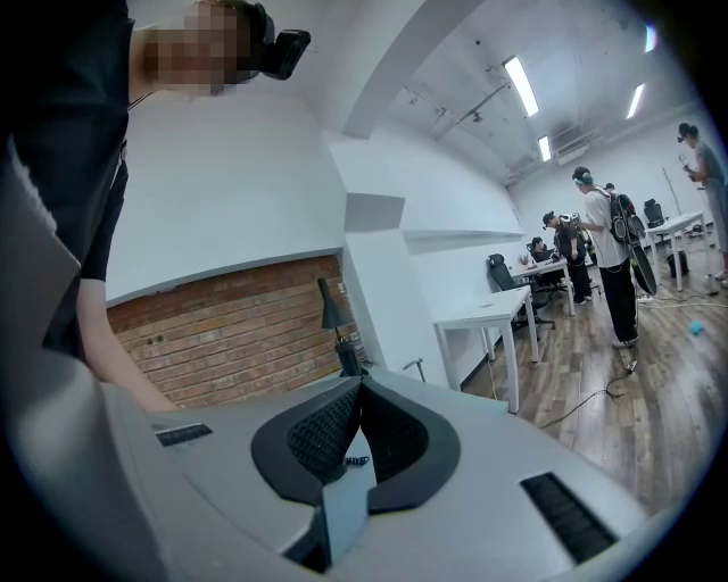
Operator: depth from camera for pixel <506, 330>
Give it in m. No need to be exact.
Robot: 0.84
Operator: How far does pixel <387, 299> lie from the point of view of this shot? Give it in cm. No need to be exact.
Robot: 91
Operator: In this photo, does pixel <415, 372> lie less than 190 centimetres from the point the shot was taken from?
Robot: yep
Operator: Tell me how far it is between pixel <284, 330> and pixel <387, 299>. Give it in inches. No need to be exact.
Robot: 22
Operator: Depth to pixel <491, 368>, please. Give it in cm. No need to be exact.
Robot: 144
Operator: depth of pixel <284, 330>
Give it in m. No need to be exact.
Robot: 0.82
